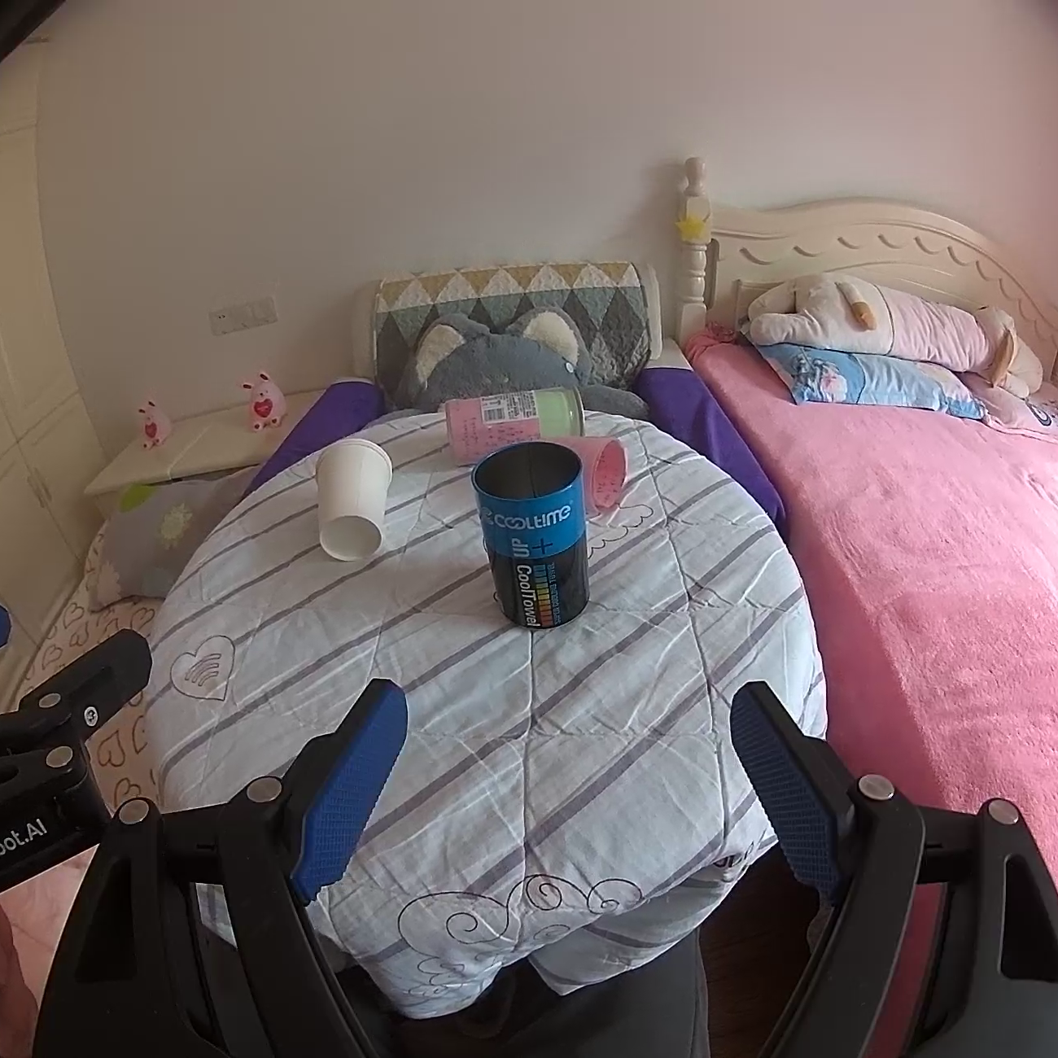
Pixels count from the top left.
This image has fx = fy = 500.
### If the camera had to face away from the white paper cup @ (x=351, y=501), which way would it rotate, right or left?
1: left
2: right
2

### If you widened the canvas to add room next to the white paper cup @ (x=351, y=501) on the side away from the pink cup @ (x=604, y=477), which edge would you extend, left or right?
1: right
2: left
2

